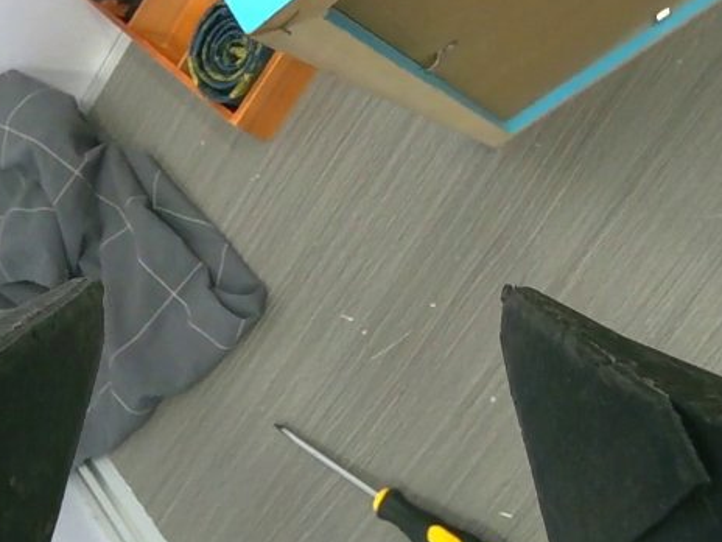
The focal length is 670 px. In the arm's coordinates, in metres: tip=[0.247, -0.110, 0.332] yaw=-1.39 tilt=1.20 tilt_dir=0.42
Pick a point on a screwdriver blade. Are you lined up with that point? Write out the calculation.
Screwdriver blade: at (280, 429)
Spot straight below the gripper: (577, 352)
Offset right in the picture ≈ -0.218 m
Offset up in the picture ≈ -0.051 m
Picture right, in the arm's axes = (cos(yaw), sin(yaw)) = (cos(-1.39), sin(-1.39)) = (0.180, -0.984)
Picture up, in the arm's axes = (-sin(yaw), cos(yaw)) = (0.984, 0.180)
Move = offset right × picture right + offset up × picture up = -0.218 × (0.180, -0.984) + (-0.051) × (0.984, 0.180) = (-0.089, 0.205) m
Goal = tip + move = (0.247, -0.110) + (-0.089, 0.205) = (0.158, 0.095) m
Length of the move = √((-0.089)² + 0.205²) = 0.223 m
Lined up (within 0.02 m)? 0.223 ≥ 0.02, so no
